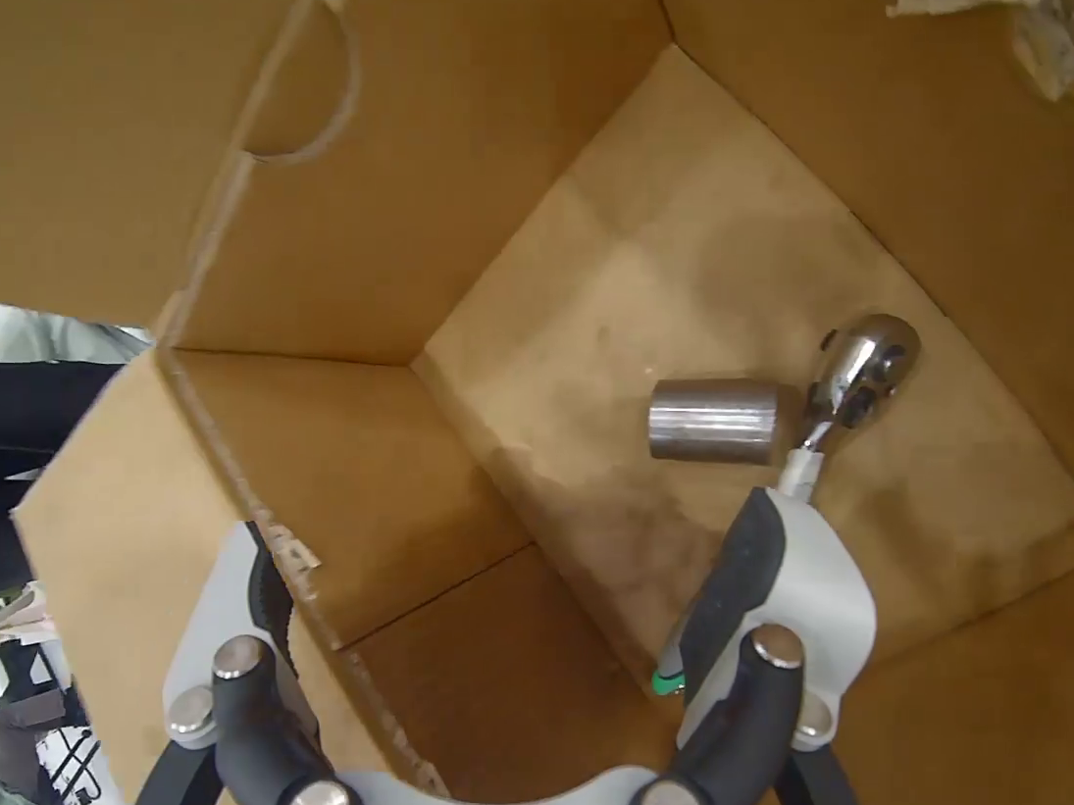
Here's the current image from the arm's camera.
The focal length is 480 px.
From one end to the other, the duller steel-grey socket is roughly 70 mm.
To grasp the duller steel-grey socket, the gripper must open about 39 mm.
